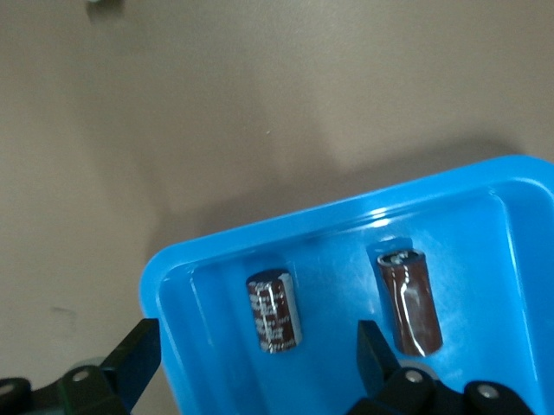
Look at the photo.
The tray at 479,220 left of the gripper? No.
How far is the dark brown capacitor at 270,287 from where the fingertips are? 4.4 cm.
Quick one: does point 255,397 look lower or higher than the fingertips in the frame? Lower.
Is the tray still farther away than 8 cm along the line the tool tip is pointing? No.
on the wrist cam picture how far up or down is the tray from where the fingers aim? Up by 5.2 cm.
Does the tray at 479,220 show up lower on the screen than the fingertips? No.
